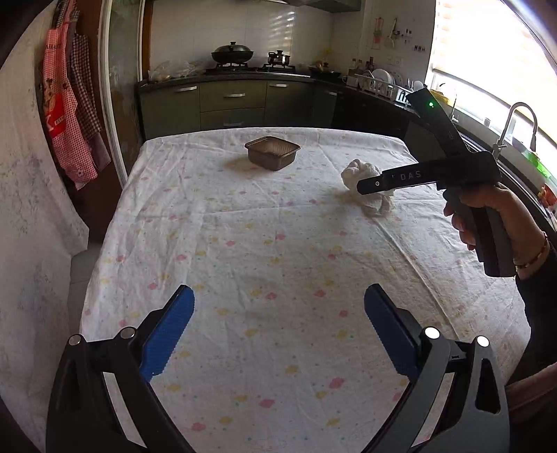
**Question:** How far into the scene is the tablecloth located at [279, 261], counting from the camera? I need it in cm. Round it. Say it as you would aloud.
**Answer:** Nineteen centimetres.

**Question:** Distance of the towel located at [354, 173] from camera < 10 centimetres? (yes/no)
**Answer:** No.

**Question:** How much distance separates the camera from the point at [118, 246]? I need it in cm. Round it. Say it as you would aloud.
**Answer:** Eighteen centimetres.

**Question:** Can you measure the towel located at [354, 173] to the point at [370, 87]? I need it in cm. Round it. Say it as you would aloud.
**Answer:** One hundred forty-one centimetres.

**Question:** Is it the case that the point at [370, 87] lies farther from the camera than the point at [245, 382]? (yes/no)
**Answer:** Yes.

